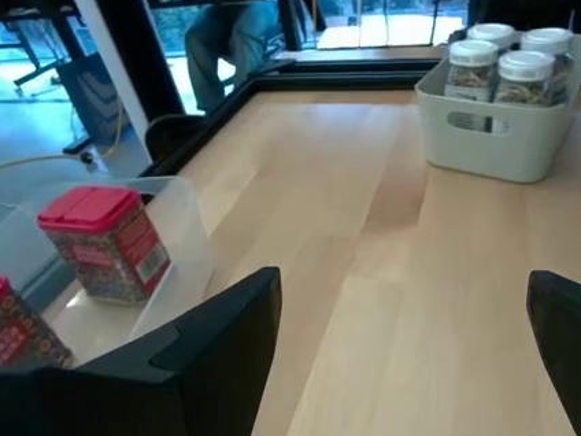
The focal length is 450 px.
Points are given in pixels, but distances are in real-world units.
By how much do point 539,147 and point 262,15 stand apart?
7.937ft

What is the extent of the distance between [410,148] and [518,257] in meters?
0.194

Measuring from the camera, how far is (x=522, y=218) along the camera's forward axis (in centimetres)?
35.4

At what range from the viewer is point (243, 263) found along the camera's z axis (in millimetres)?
388

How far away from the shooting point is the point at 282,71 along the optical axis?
722mm

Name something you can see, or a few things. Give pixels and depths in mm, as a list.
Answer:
- grey bin (503, 125): 365 mm

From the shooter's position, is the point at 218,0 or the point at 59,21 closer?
the point at 218,0

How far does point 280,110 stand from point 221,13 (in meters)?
2.246

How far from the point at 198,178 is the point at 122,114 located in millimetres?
2624

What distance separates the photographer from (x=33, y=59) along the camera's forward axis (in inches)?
149.50

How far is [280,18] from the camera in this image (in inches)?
97.83

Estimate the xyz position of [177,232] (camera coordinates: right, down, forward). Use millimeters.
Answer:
(-89, 12, 373)

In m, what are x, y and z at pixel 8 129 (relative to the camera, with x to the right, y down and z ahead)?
(-1.994, -0.634, 3.460)

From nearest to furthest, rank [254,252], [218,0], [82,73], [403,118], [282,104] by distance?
1. [254,252]
2. [403,118]
3. [282,104]
4. [218,0]
5. [82,73]

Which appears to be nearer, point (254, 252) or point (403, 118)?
point (254, 252)

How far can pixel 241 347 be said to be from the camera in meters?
0.082

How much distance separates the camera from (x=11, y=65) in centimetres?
406.5

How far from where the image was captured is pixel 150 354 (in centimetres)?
6.7
